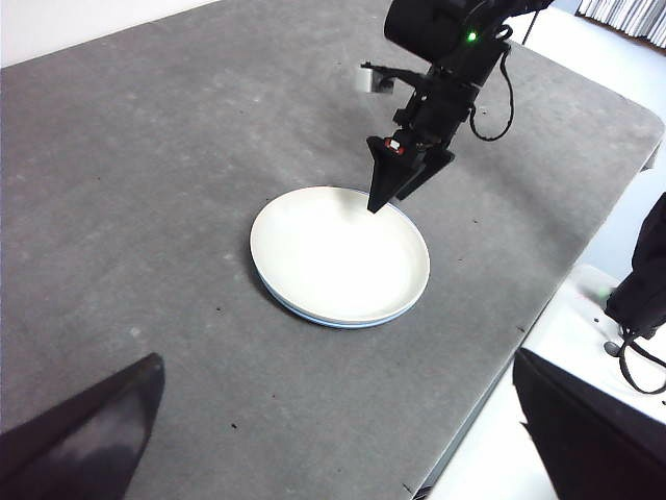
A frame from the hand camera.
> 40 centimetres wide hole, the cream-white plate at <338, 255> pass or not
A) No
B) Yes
B
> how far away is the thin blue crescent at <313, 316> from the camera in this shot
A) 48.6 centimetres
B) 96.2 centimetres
A
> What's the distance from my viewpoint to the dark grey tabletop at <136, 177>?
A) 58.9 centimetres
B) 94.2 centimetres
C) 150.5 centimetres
A
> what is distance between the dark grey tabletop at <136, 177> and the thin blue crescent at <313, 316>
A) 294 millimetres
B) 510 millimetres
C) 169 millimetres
A
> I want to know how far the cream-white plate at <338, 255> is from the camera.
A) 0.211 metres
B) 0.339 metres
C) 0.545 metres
C
